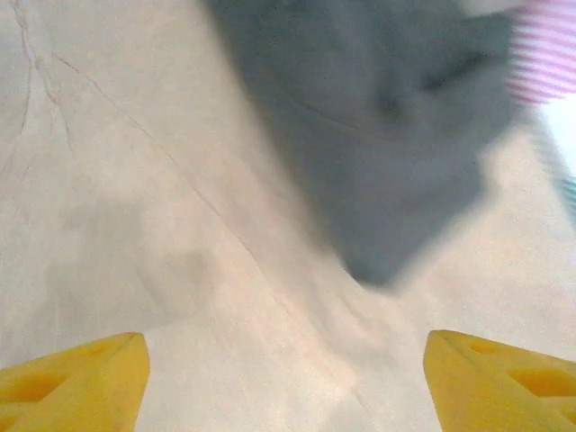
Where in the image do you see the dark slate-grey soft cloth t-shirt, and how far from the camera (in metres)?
(378, 135), 0.239 metres

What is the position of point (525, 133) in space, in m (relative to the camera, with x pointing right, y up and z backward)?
(0.220, 0.076, -0.318)

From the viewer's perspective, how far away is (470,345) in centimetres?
7.9

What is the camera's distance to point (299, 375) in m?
0.210

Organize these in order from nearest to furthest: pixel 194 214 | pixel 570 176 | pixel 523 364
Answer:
pixel 523 364 → pixel 194 214 → pixel 570 176

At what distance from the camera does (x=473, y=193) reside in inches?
11.10

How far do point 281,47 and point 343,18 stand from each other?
5.4 cm

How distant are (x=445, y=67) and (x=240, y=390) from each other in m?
0.270

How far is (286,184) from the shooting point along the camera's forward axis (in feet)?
0.682

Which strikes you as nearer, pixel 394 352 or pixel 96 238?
pixel 96 238

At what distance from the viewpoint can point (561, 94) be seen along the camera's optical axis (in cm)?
29.4

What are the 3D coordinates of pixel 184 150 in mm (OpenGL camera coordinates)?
(-51, 34, -183)

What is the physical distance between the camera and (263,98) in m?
0.202

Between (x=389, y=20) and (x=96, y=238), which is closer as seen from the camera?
(x=96, y=238)

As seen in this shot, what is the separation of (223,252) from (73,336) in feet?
0.259

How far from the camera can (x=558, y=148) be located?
32.5 centimetres

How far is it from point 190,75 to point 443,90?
0.190 meters

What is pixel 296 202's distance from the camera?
211mm
